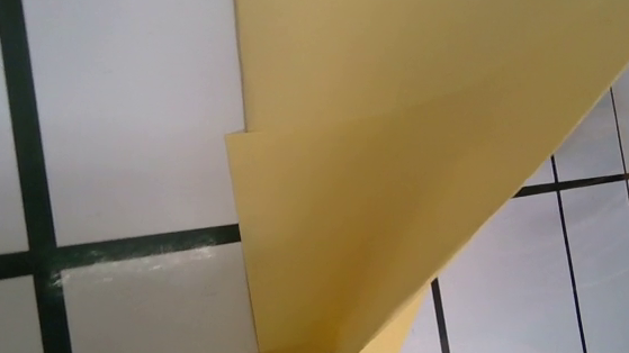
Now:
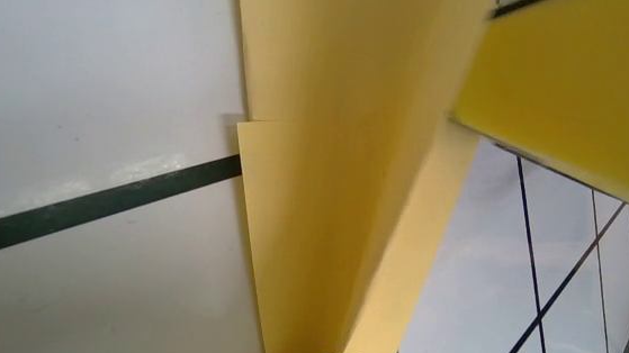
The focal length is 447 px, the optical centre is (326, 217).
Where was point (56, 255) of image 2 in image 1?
[237, 257]
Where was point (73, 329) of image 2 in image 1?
[240, 310]
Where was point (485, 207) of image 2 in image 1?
[537, 286]
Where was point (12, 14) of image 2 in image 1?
[236, 106]
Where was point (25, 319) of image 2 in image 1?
[215, 295]
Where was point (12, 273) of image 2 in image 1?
[213, 263]
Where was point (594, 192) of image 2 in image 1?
out of view
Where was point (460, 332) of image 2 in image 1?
out of view
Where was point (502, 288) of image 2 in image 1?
out of view
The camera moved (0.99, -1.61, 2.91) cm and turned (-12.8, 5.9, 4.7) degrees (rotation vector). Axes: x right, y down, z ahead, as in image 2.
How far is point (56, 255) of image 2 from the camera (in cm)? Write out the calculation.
Match in image 1: (237, 257)
Lens distortion: small
Corrected for the turn = (237, 257) rotated by (12.8, -5.9, -4.7) degrees = (187, 166)
Shift in x = 187 - 56 = 131 px
Pixels from centre = 187 - 326 = -139 px
Depth = (focal length × move right - pixels from centre × move ahead) / shift = (447 × 0.99 - (-139) × 2.91) / 131 = (442.53 - (-404.49)) / 131 = 847.02 / 131 = 6.5 cm
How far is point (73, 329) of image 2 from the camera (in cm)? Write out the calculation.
Match in image 1: (240, 310)
Lens distortion: small
Corrected for the turn = (240, 310) rotated by (12.8, -5.9, -4.7) degrees = (197, 218)
Shift in x = 197 - 73 = 124 px
Pixels from centre = 197 - 326 = -129 px
Depth = (focal length × move right - pixels from centre × move ahead) / shift = (447 × 0.99 - (-129) × 2.91) / 124 = (442.53 - (-375.39)) / 124 = 817.92 / 124 = 6.6 cm
